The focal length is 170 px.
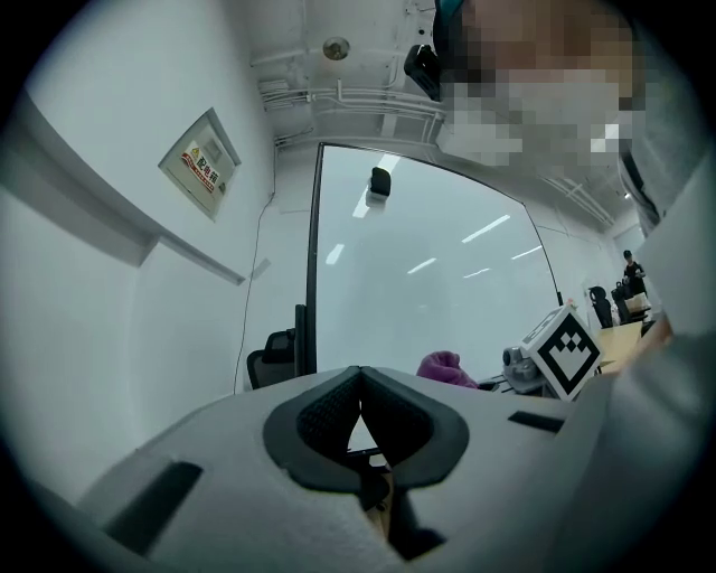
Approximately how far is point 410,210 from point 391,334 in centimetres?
35.6

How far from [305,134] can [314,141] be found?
136 millimetres

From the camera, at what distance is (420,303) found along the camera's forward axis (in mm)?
387

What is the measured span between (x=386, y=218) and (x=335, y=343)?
1.118 feet

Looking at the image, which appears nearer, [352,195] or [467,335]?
[467,335]

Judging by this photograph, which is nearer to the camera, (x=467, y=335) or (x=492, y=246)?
(x=467, y=335)

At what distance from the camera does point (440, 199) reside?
526 millimetres

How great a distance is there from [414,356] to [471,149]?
7.663ft

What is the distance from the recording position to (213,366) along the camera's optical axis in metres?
0.743

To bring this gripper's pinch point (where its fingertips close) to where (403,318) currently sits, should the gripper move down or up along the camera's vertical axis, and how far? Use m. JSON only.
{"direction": "down", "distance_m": 0.028}

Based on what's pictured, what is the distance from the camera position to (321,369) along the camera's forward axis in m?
0.302

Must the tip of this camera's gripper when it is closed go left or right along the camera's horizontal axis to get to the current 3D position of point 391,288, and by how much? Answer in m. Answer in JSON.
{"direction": "right", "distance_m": 0.068}

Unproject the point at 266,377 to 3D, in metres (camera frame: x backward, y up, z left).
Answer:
(-0.790, -0.525, 0.499)

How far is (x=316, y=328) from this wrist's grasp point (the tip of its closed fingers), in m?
0.235

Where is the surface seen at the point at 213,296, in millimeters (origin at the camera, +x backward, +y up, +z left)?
(-840, -84, 875)

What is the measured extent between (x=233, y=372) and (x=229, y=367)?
49mm

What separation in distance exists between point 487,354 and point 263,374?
3.336ft

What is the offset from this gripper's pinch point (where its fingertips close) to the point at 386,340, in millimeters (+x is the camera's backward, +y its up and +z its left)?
(-236, -71, -53)

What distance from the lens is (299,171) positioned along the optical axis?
157.8 centimetres

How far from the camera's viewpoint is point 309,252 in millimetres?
369

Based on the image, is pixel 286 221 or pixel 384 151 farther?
pixel 286 221

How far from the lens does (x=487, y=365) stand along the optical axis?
37.6cm

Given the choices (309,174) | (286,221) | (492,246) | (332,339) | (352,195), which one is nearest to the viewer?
(332,339)

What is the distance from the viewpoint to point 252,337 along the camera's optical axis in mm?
1074

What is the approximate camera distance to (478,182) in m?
0.656

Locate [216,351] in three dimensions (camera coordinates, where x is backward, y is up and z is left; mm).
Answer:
(-799, -420, 849)

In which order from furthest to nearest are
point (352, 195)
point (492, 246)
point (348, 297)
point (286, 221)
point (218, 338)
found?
point (286, 221) → point (218, 338) → point (492, 246) → point (352, 195) → point (348, 297)
